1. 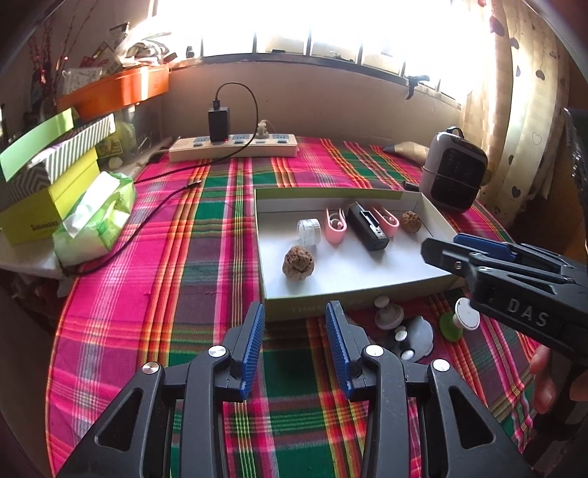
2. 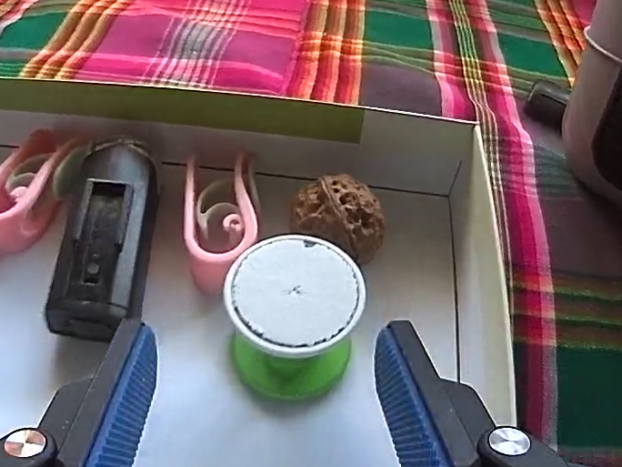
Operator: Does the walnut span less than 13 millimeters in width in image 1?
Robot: No.
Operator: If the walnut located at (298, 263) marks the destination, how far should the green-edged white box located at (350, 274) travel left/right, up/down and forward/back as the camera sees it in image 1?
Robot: 51 millimeters left, 14 millimeters up, 30 millimeters back.
